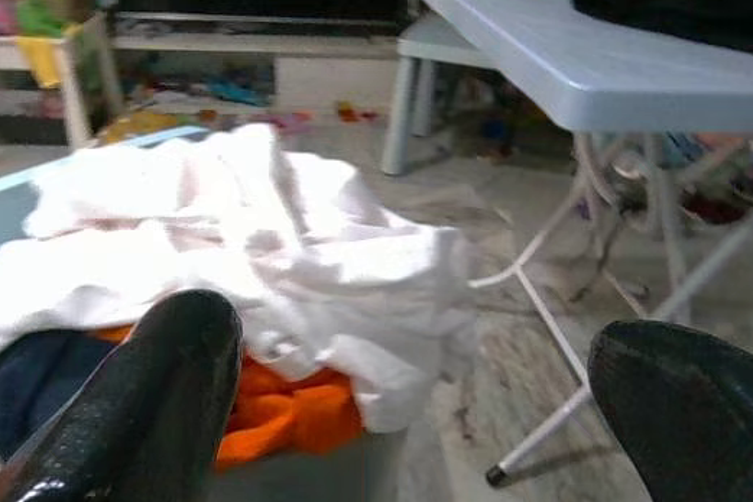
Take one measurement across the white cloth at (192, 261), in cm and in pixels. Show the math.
Real span: about 28.6 cm
Endpoints: (25, 239), (469, 298)
Span in the image = sqrt((469 - 25)^2 + (298 - 239)^2) = 448 px
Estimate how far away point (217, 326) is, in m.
0.089
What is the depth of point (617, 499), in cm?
103.6
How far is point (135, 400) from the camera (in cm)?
6.5
